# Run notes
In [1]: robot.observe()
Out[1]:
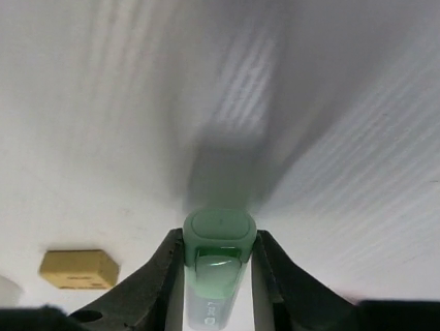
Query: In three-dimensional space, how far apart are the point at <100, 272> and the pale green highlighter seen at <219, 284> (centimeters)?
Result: 7.3
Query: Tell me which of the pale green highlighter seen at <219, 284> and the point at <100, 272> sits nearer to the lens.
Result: pale green highlighter seen at <219, 284>
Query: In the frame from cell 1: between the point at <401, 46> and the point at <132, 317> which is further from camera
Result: point at <401, 46>
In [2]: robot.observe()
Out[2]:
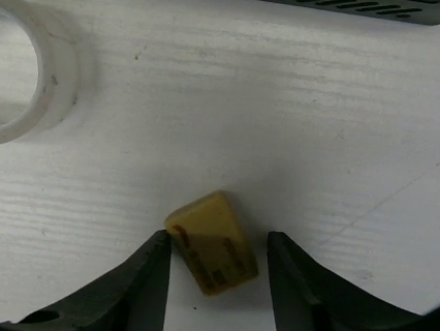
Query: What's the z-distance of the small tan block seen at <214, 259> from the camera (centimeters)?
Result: 14.0
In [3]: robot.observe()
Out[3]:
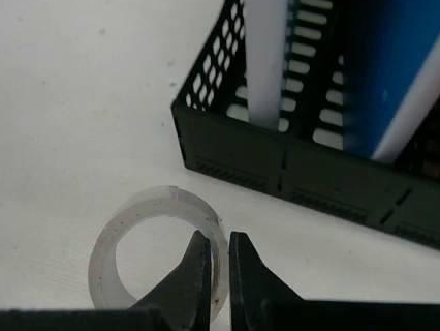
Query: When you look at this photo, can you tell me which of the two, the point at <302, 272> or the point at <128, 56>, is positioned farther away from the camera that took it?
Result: point at <128, 56>
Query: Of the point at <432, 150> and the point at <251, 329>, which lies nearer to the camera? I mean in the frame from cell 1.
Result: point at <432, 150>
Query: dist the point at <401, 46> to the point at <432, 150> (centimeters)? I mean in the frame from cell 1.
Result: 4.1
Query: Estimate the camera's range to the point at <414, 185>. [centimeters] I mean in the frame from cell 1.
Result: 13.5
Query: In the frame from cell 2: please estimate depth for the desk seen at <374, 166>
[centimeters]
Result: 14.3
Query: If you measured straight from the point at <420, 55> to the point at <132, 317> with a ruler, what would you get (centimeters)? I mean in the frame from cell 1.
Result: 8.6
